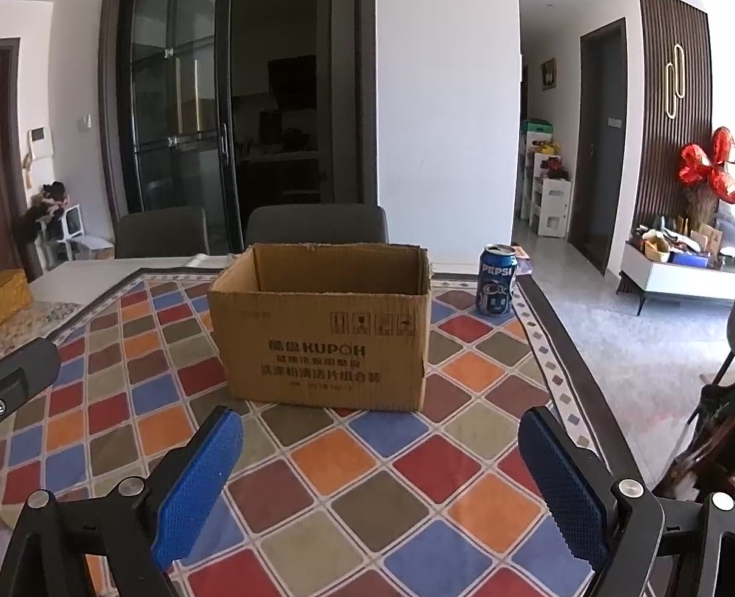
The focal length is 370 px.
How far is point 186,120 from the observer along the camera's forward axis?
5.322 ft

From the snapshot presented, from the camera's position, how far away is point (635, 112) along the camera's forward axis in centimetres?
184.2

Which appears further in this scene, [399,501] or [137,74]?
[137,74]

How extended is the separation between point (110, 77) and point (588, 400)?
244.2 cm

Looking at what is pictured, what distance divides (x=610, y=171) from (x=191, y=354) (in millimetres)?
3240

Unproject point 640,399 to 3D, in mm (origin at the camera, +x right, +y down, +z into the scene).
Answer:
(1239, 461, 1326)

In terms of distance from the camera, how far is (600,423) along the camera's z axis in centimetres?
36.0

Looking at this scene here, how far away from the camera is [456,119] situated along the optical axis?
1371mm

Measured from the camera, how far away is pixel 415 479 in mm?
326

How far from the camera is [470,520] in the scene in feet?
0.91

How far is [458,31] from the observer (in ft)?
3.93

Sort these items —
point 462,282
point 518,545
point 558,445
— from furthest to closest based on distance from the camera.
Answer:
point 462,282, point 518,545, point 558,445

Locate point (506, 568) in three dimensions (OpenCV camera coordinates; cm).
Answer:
(10.9, 21.7, 22.7)

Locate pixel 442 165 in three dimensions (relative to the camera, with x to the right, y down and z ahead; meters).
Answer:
(0.307, -0.553, 1.462)

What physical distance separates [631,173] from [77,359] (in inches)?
116.39

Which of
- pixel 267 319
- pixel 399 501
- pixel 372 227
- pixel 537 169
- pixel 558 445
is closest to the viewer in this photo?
pixel 558 445

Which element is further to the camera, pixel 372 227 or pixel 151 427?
pixel 372 227

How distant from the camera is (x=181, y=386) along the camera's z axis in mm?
453

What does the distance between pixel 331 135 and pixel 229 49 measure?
0.69m

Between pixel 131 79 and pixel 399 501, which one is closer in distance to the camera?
pixel 399 501

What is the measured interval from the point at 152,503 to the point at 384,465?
31.1cm

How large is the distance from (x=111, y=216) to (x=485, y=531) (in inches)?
90.42

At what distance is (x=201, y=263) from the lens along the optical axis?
0.89 metres
